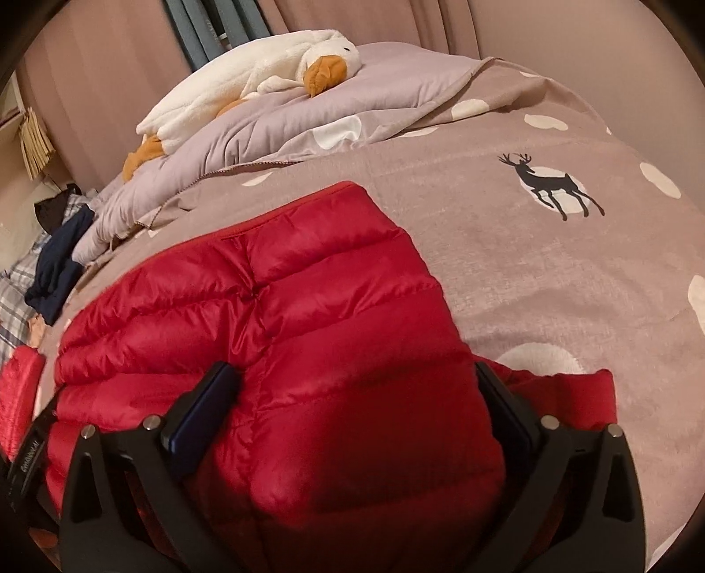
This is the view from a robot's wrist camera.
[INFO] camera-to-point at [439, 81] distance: 30.9 centimeters
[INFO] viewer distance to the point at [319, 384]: 8.4 centimeters
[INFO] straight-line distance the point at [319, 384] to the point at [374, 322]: 3.0 centimeters
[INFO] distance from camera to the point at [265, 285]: 11.5 centimeters
